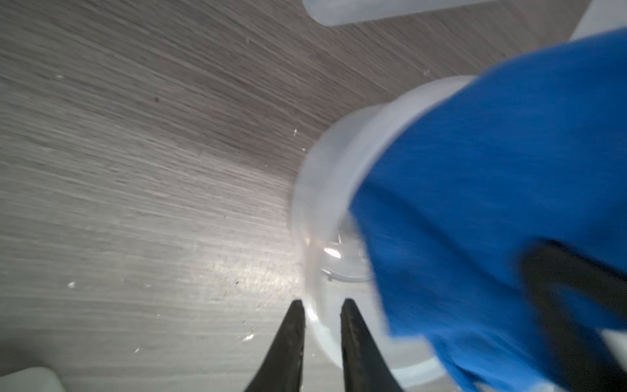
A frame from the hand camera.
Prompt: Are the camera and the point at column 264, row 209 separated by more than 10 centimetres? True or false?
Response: true

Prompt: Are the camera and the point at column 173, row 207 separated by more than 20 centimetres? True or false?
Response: false

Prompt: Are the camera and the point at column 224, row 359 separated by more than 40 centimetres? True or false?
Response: false

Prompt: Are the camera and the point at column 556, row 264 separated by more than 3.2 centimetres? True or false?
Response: true

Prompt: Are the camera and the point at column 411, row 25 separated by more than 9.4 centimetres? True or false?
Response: true

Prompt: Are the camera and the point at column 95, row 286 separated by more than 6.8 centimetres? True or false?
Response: true

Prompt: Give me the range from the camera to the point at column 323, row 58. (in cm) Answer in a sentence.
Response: It's roughly 14.1 centimetres from the lens.

